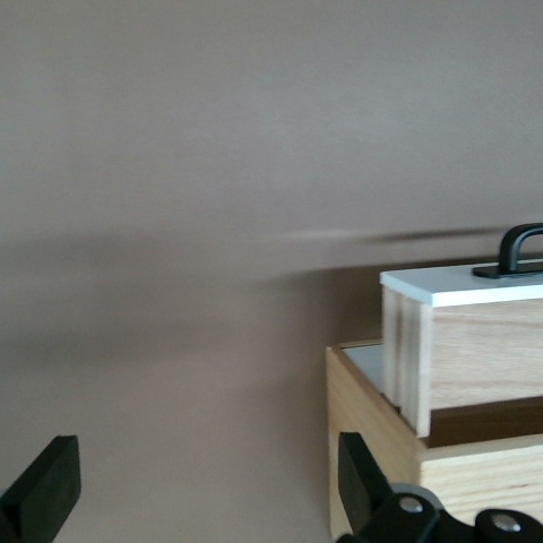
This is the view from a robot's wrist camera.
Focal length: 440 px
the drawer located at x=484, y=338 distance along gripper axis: 19 centimeters
